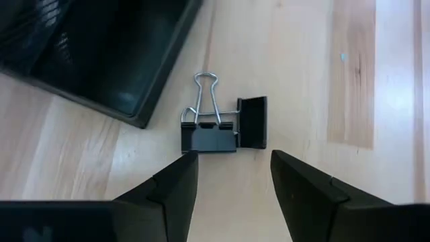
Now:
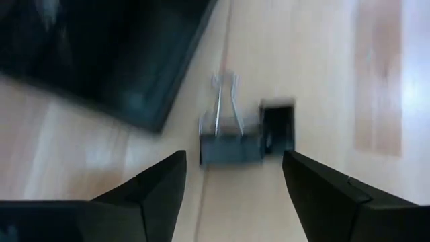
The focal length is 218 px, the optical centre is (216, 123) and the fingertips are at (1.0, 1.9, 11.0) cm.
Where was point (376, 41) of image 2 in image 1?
[350, 41]
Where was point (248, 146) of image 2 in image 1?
[224, 135]
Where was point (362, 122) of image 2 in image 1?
[335, 116]
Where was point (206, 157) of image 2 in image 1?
[186, 146]
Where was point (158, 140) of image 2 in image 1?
[144, 135]
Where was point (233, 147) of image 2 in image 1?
[211, 135]
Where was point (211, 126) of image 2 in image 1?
[192, 117]
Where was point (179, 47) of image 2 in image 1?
[165, 49]
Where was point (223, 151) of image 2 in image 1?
[201, 140]
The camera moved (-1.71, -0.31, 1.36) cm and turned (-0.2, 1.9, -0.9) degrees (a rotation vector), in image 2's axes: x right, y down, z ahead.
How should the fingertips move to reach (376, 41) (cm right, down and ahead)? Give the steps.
Match in image 1: (350, 41)
Lens distortion: small
Without the rotation = (350, 41) rotated by (0.2, -1.9, 0.9) degrees = (342, 44)
Parallax in x = 342 - 376 = -34 px
Pixels from centre = 342 - 216 = 126 px
Depth = (focal length × move right - pixels from centre × move ahead) / parallax = (218 × (-1.71) - 126 × 1.36) / (-34) = (-372.78 - 171.36) / (-34) = -544.14 / (-34) = 16.0 cm
Right of the camera ≈ 11.9 cm
Down from the camera ≈ -6.1 cm
Offset = (right, down, depth) - fingertips = (11.9, -6.1, 16.0) - (1.0, 1.9, 11.0) = (10.9, -8.0, 5.0) cm
Would closing now pinch that exact spot? no
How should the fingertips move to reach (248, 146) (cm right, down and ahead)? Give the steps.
Match in image 1: (224, 135)
Lens distortion: small
Without the rotation = (224, 135) rotated by (0.2, -1.9, 0.9) degrees = (217, 134)
Parallax in x = 217 - 248 = -31 px
Pixels from centre = 217 - 216 = 1 px
Depth = (focal length × move right - pixels from centre × move ahead) / parallax = (218 × (-1.71) - 1 × 1.36) / (-31) = (-372.78 - 1.36) / (-31) = -374.14 / (-31) = 12.1 cm
Right of the camera = (x - centre x) × depth / focal length = (248 - 216) × 12.1 / 218 = 1.8 cm
Down from the camera = (y - centre y) × depth / focal length = (146 - 123) × 12.1 / 218 = 1.3 cm
Offset = (right, down, depth) - fingertips = (1.8, 1.3, 12.1) - (1.0, 1.9, 11.0) = (0.8, -0.6, 1.1) cm
Would closing now pinch that exact spot? maybe
